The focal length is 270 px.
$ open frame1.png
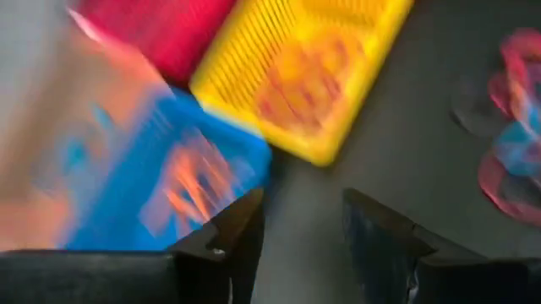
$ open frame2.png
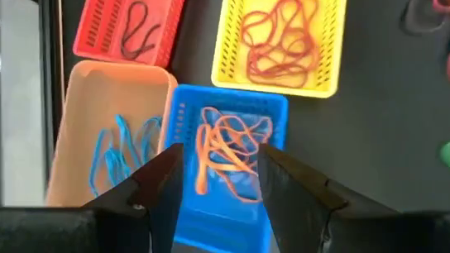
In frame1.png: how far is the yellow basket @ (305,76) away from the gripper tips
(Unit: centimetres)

17.7 centimeters

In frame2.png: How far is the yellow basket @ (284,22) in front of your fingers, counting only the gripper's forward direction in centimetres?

22.4 centimeters

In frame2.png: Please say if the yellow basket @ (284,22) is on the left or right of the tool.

right

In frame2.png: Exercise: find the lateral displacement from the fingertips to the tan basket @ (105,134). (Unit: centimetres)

13.6 centimeters to the left

